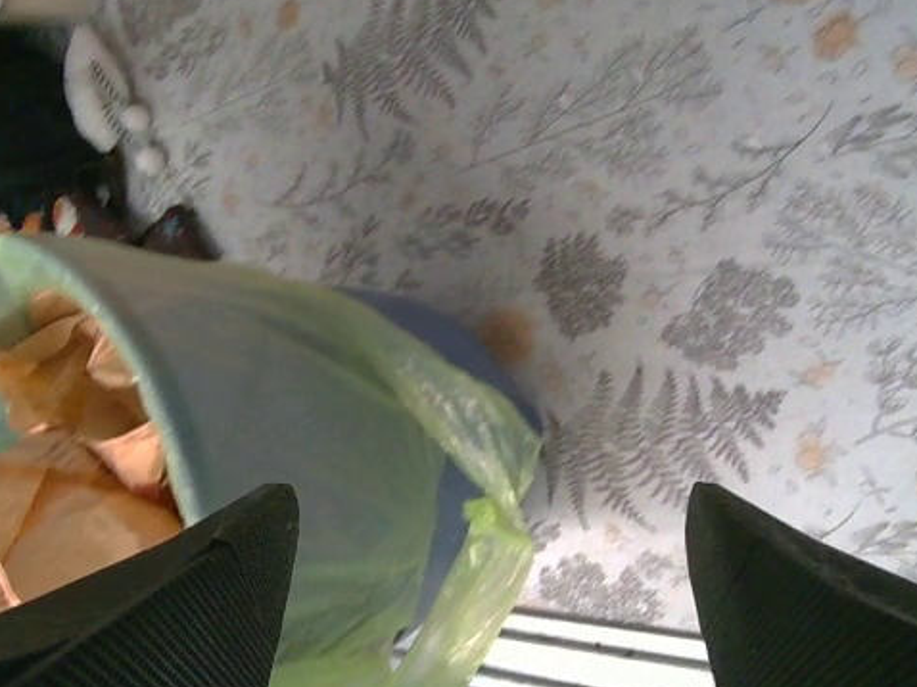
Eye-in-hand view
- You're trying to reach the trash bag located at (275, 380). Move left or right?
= left
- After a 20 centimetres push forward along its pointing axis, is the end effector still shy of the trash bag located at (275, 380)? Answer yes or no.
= no
